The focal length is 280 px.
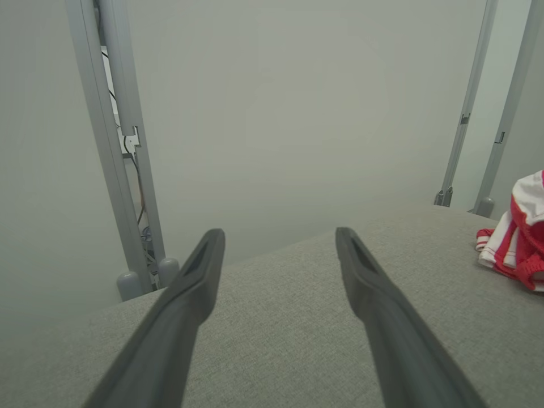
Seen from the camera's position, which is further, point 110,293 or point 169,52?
point 110,293

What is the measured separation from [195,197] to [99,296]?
0.259m

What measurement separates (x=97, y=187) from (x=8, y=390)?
13.24 inches

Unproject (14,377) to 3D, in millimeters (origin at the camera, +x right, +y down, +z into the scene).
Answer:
(-197, 132, 204)

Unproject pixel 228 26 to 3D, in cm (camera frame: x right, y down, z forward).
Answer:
(-7.4, -31.0, 49.6)

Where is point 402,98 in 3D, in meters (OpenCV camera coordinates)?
(0.365, -0.294, 0.761)

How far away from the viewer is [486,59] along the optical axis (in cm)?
85.8

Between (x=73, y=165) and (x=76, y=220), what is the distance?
0.093m

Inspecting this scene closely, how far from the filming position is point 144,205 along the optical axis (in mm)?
529

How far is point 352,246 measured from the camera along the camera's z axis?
0.092m

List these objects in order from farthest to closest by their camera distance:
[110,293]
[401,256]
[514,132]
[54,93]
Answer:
[514,132] → [110,293] → [54,93] → [401,256]

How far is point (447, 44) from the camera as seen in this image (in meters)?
0.777

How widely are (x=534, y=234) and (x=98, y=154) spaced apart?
23.83 inches

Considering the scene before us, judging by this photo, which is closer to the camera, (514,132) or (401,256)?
(401,256)

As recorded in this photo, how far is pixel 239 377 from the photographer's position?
0.624 ft

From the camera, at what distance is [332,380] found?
0.184 metres

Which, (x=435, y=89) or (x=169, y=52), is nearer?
(x=169, y=52)

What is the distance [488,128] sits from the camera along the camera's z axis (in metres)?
0.878

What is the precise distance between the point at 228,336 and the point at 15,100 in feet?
1.411

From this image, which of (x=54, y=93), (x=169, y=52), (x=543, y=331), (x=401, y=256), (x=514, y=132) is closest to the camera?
(x=543, y=331)

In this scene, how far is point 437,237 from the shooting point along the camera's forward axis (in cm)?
39.3

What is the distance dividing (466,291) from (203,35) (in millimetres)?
534

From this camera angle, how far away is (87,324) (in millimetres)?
263
